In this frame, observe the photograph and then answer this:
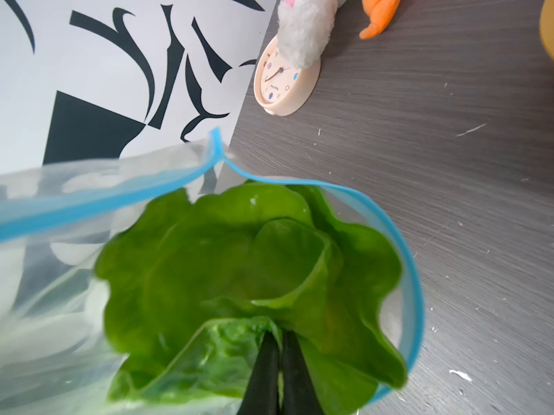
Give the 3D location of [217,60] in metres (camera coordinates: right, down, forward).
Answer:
(-0.131, -0.304, 0.525)

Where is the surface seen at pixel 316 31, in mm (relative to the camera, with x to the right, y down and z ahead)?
(50, -203, 288)

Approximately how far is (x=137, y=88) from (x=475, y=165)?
0.551 m

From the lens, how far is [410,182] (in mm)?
251

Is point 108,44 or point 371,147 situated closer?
point 371,147

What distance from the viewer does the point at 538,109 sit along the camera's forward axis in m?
0.186

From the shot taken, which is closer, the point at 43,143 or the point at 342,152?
the point at 342,152

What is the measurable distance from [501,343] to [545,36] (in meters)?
0.210

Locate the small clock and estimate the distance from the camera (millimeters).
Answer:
(283, 77), 382 millimeters

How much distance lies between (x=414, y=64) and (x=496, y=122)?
4.26 inches

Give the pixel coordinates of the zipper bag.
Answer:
(412, 273)

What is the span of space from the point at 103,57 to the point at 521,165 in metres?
0.597

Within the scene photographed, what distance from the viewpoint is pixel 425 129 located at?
246mm

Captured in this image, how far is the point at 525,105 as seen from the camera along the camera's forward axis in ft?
0.629

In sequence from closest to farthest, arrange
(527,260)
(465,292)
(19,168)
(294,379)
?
(294,379) → (527,260) → (465,292) → (19,168)

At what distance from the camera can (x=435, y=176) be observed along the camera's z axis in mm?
234

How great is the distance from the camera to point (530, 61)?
0.192m

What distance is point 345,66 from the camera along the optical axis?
1.081 ft

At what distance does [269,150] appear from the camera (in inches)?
16.94
